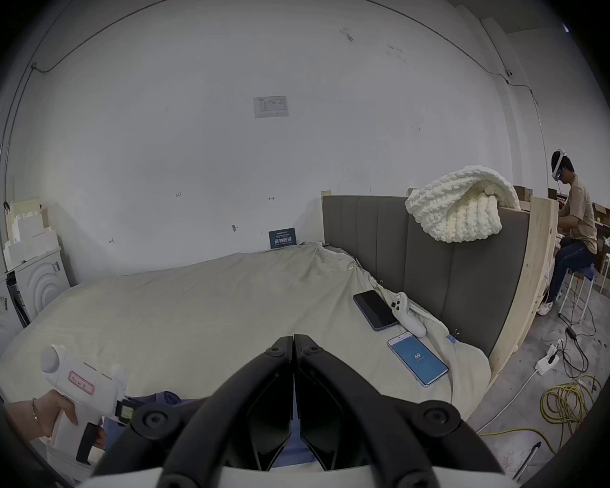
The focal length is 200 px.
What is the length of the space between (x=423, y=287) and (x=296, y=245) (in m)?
0.887

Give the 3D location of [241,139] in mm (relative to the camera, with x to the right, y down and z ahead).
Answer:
(-399, -677, 1121)

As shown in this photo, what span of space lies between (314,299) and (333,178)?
97.2 cm

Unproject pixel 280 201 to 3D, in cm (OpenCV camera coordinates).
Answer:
(-15.8, -28.0, 128.1)

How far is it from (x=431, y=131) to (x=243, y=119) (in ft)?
5.505

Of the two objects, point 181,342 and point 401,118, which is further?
point 401,118

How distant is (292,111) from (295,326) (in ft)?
4.274

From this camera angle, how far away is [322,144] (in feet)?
4.140

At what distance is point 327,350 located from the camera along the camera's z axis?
1.351ft

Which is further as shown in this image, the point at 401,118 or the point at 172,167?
the point at 401,118

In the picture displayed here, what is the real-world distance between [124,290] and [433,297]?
53.63 inches

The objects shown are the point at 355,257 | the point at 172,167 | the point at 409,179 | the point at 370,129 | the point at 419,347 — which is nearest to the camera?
the point at 419,347

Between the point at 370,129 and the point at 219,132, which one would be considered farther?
the point at 370,129

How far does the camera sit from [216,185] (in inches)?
45.21

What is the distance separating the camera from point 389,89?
127.7cm

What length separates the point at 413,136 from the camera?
1430mm

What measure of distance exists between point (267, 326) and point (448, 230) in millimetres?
492

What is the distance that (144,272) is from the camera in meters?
1.014

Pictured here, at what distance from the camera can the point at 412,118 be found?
4.567ft

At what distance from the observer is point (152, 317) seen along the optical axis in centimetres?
54.6

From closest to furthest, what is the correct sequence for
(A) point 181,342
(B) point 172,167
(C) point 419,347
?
(C) point 419,347, (A) point 181,342, (B) point 172,167

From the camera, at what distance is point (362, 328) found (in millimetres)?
469

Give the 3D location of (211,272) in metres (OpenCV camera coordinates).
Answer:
(-0.490, 0.145, 0.960)
